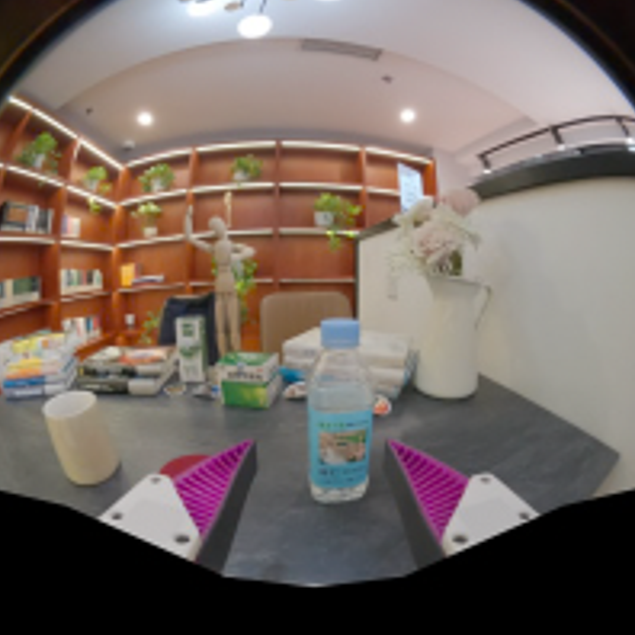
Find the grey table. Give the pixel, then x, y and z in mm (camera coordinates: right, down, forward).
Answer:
(309, 527), at (-7, 196, 208)

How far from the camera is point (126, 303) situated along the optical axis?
231.6cm

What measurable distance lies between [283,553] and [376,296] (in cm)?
116.2

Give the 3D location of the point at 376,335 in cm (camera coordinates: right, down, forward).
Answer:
(14.1, 4.1, 65.5)

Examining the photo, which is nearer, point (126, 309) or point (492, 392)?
point (492, 392)

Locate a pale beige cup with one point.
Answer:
[81,437]

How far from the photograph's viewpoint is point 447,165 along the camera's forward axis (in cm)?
284.0

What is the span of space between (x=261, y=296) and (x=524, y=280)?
7.509 ft

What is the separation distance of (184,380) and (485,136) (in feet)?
11.88

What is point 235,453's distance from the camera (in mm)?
121

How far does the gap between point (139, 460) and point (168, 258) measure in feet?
8.28

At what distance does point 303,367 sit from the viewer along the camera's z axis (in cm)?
56.7

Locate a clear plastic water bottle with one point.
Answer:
(341,415)

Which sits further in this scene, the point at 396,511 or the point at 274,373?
the point at 274,373

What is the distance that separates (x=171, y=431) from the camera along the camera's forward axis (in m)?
0.36

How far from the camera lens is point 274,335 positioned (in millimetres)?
1049

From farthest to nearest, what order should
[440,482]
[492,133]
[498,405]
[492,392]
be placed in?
[492,133]
[492,392]
[498,405]
[440,482]

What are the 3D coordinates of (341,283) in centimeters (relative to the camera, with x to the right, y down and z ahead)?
(23.3, -32.9, 270.7)

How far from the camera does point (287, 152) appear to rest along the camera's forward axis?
97.54 inches

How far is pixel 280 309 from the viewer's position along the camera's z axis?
1067 mm
